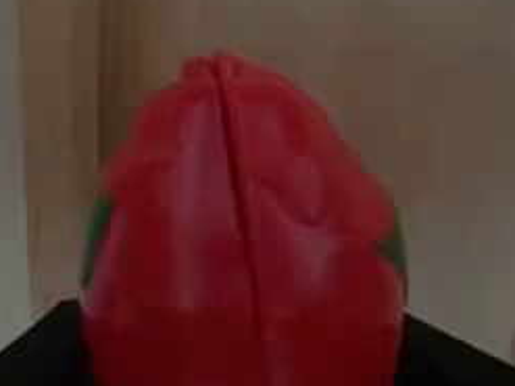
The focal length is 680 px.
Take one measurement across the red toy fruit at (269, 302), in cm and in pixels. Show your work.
Actual span ≈ 4.0 cm
Edges: (83, 279), (401, 320)
Apparent span = √((401 − 83)² + (320 − 279)²) = 321 px
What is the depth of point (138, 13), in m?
0.106
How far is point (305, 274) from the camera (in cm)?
7.8
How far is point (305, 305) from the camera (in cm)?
7.7
